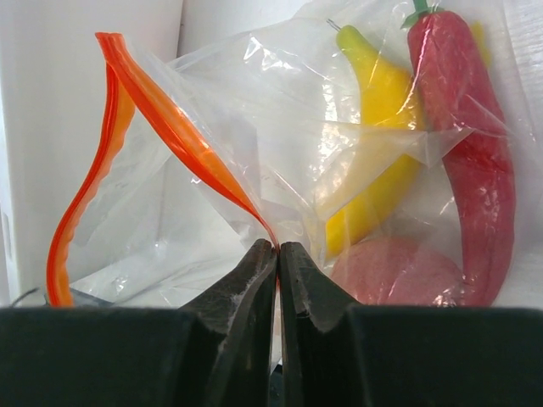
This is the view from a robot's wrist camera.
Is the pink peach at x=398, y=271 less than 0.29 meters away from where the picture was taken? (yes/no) Yes
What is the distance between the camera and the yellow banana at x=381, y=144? Somewhere near 0.20 meters.
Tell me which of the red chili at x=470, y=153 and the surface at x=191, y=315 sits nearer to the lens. That would be the surface at x=191, y=315.
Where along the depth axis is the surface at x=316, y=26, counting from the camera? I'd estimate 0.23 meters.
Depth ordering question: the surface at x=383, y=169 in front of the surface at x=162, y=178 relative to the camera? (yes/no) Yes
